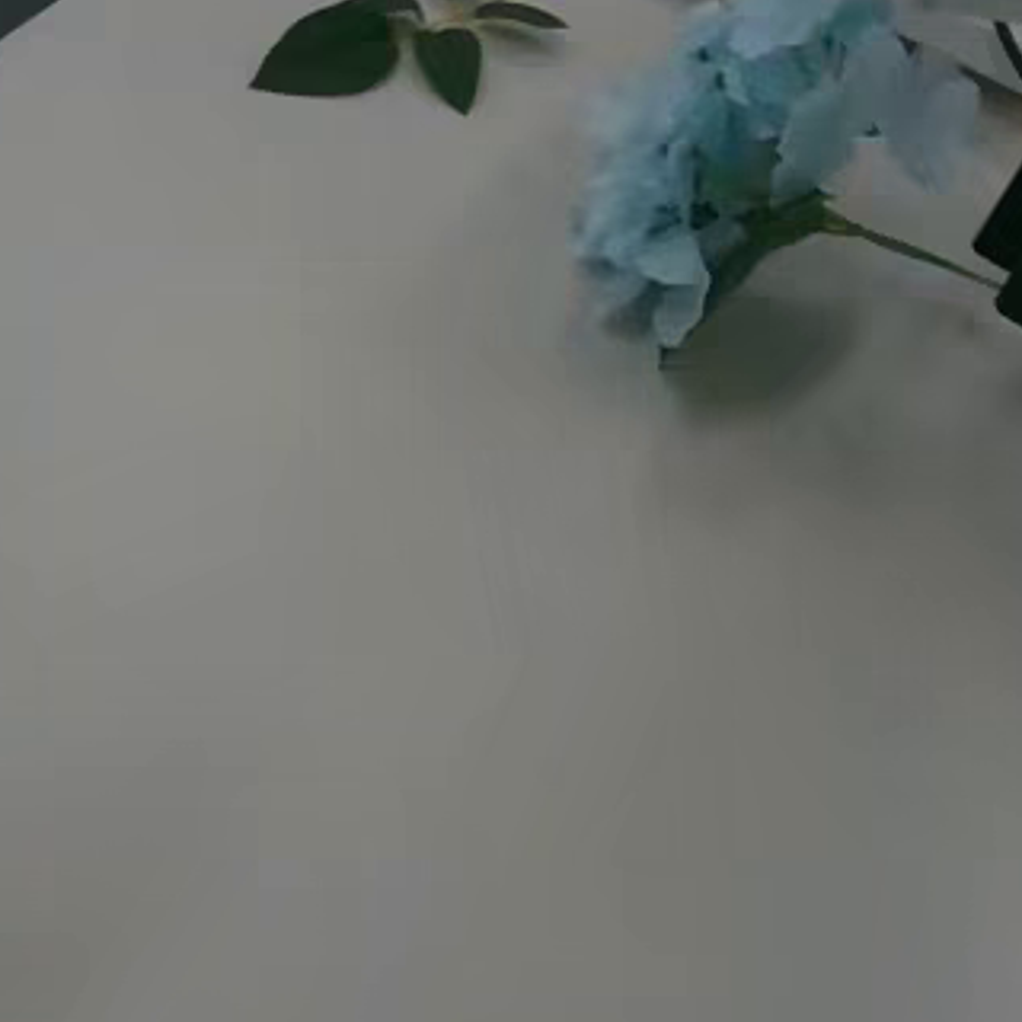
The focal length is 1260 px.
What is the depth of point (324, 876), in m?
0.372
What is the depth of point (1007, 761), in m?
0.429
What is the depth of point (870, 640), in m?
0.448
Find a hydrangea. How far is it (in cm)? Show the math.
Position in the image: (745, 132)
Edge pixels: (684, 28), (810, 232)
Span in the image = sqrt((810 - 684)**2 + (232 - 28)**2) = 240 px
Real span ~ 9.8 cm
Depth = focal length * real span / span in the image = 1260 * 9.8 / 240 = 51.5 cm
